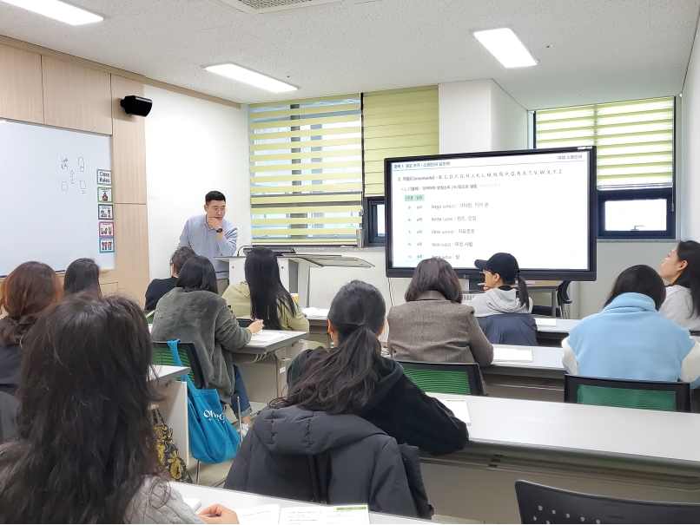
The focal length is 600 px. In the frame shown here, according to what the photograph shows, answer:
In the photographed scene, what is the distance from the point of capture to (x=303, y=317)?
3961 mm

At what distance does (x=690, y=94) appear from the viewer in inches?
202

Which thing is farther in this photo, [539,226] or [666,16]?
[539,226]

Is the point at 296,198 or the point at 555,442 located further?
the point at 296,198

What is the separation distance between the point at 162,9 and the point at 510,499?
3533 millimetres

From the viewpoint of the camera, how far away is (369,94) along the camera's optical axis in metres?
6.56

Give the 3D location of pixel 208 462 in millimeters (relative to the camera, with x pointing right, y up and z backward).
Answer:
(-681, -963, -2889)

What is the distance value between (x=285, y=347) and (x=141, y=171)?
269 centimetres

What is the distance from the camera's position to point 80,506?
868 mm

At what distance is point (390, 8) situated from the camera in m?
3.91

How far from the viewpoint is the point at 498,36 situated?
459 cm

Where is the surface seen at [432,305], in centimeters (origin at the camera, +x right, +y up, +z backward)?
(37, -19, -267)

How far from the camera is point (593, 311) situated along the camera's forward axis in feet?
20.9

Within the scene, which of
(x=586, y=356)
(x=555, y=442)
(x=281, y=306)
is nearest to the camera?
(x=555, y=442)

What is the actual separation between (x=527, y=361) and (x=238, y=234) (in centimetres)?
483

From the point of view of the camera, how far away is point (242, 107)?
709 cm

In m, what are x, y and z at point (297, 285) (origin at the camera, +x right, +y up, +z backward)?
(-0.43, -0.19, -4.89)

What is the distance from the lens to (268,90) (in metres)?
6.28

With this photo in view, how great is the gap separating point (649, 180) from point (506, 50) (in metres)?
2.95

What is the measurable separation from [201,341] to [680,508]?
8.27ft

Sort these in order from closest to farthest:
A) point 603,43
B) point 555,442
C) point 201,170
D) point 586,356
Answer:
point 555,442 → point 586,356 → point 603,43 → point 201,170

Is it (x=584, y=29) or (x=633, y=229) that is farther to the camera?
(x=633, y=229)

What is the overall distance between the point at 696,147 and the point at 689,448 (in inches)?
146
